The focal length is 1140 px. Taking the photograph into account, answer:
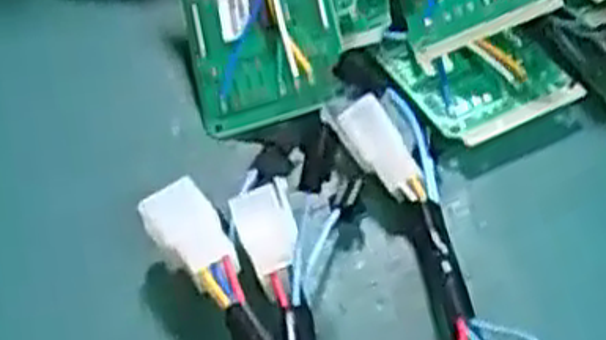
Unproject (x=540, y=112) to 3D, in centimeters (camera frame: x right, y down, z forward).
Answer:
(7.6, -1.8, 35.8)

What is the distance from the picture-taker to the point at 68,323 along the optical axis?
0.491 metres

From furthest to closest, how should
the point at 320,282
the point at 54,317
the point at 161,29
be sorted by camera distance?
the point at 54,317, the point at 161,29, the point at 320,282

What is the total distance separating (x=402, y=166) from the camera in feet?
1.091

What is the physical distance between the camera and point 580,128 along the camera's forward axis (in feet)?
1.190

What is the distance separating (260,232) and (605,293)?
102mm

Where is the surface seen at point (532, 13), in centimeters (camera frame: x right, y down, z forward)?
(7.3, -5.0, 35.6)

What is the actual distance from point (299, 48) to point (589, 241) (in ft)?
0.356

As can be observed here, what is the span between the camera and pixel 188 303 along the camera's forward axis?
0.315 m

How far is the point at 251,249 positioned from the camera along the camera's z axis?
1.053 ft

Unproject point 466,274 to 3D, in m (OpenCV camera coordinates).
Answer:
(0.047, 0.030, 0.325)

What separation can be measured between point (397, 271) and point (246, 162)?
61 millimetres

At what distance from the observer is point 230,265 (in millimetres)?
308

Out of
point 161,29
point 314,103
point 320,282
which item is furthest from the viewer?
point 161,29

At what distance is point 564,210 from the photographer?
0.346 metres

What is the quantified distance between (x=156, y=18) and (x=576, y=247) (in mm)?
167

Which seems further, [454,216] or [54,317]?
[54,317]

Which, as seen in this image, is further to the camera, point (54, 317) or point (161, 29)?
point (54, 317)

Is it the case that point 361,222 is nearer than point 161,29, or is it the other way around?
point 361,222

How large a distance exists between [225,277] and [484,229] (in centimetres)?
8.3

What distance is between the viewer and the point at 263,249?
31.9 centimetres

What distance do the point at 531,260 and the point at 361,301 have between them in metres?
0.054

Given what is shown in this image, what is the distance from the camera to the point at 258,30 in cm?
36.6
